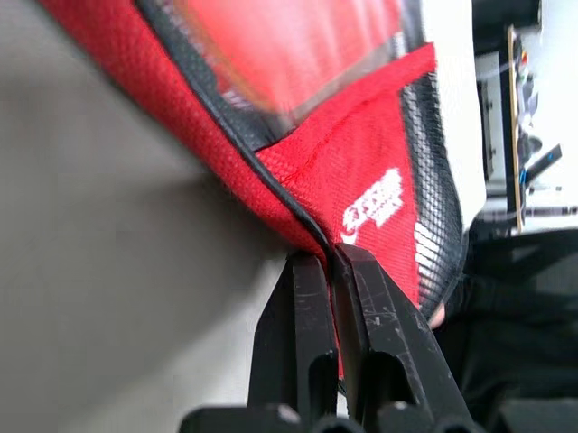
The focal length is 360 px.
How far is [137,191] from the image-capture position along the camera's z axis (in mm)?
77

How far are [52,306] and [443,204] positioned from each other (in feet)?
0.569

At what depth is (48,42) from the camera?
0.225 ft

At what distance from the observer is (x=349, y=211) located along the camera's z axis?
12.2 centimetres

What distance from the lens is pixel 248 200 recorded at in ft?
0.255

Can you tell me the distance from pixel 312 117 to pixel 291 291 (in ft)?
0.170

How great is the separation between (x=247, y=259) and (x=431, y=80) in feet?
0.423

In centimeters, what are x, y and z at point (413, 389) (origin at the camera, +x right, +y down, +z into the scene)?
(1.9, 2.7, 5.5)

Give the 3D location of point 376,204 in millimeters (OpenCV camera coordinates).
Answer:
(33, -5, 134)

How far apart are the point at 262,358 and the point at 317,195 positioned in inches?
1.73

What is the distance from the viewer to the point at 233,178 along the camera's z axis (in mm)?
74

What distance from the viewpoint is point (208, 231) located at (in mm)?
89

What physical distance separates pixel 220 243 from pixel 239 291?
0.052 ft

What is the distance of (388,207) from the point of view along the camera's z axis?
0.465 feet

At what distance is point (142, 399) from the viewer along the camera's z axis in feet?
0.259

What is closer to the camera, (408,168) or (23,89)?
(23,89)

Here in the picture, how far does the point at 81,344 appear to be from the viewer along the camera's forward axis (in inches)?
2.85

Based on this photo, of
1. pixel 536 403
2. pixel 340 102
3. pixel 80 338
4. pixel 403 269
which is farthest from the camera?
pixel 403 269

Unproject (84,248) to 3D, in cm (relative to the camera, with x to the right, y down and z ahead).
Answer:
(-4.1, 0.6, 7.1)

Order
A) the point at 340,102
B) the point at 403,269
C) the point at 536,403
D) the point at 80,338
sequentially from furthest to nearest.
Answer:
the point at 403,269 > the point at 340,102 > the point at 80,338 > the point at 536,403

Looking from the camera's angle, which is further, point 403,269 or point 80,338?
point 403,269

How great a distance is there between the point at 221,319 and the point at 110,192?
0.140 ft
